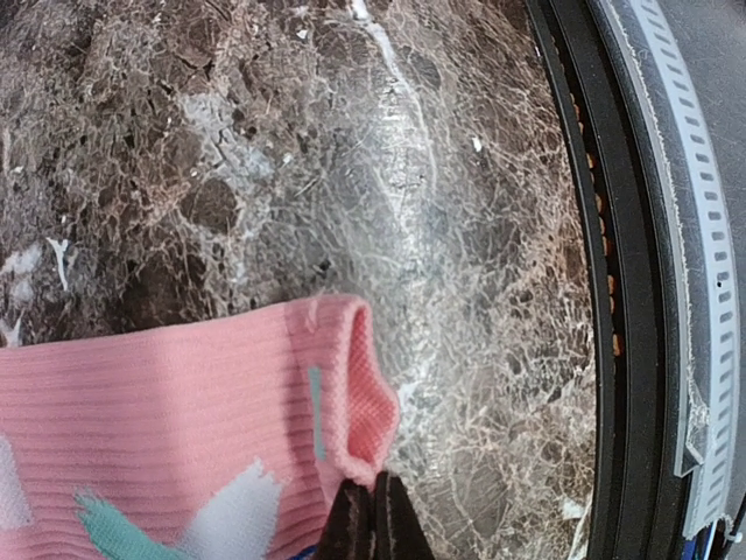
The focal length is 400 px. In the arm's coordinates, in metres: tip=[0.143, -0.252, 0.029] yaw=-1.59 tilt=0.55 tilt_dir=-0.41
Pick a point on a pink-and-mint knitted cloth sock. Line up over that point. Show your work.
Pink-and-mint knitted cloth sock: pixel (201, 440)
Spot straight below the gripper: (357, 467)
Error right in the picture ≈ -0.044 m
Error up in the picture ≈ 0.013 m
Picture right, in the arm's axes = (cos(yaw), sin(yaw)) = (cos(-1.59), sin(-1.59)) = (-0.019, -1.000)
Picture up, in the arm's axes = (-sin(yaw), cos(yaw)) = (1.000, -0.019)
Move = error right · picture right + error up · picture up = -0.044 · (-0.019, -1.000) + 0.013 · (1.000, -0.019) = (0.014, 0.044) m
New position = tip + move = (0.143, -0.252) + (0.014, 0.044) = (0.157, -0.208) m
Distance to move = √(0.014² + 0.044²) = 0.046 m
Lined up already (within 0.02 m)? 0.046 ≥ 0.02, so no
